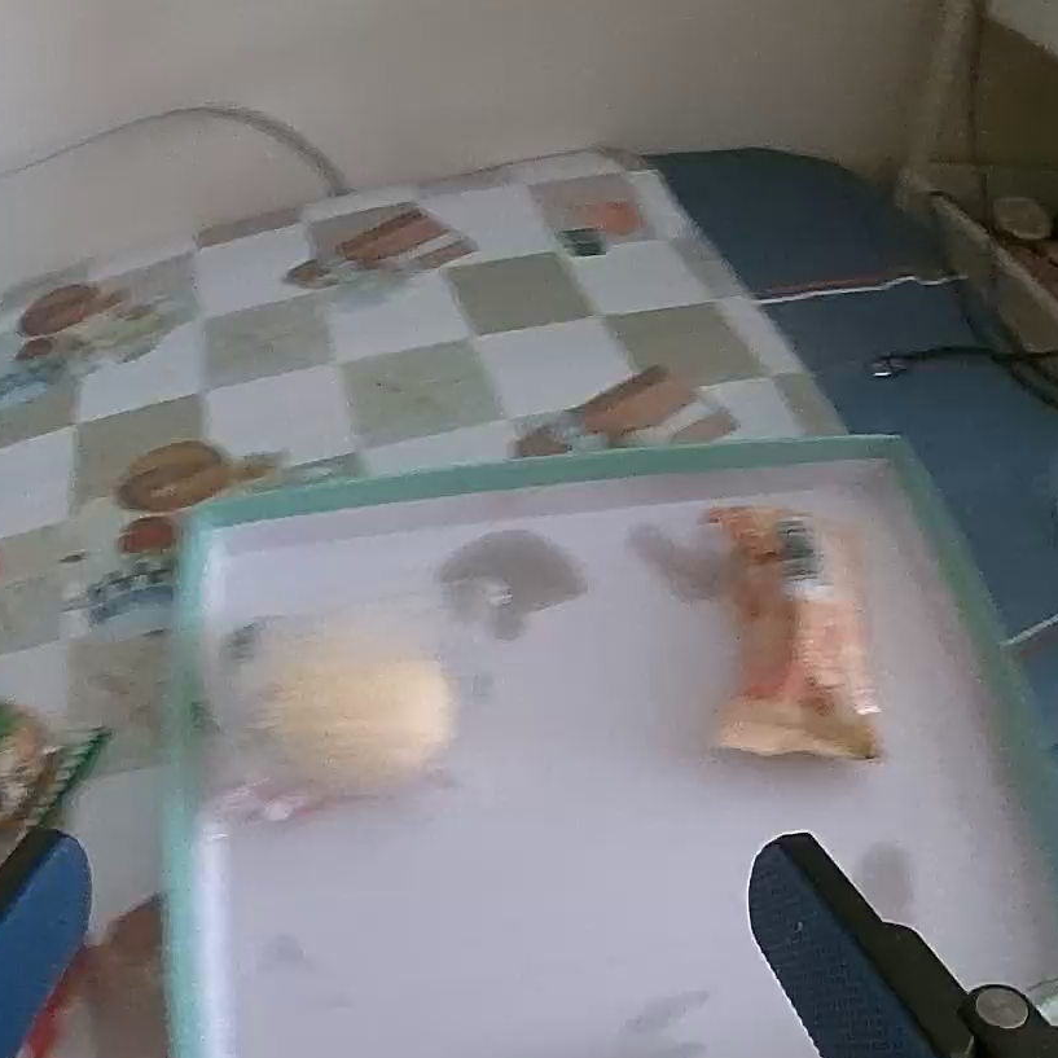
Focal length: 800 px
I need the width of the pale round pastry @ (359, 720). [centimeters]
It's about 5.6 centimeters across.
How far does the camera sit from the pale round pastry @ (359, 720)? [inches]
I'd say 9.0 inches.
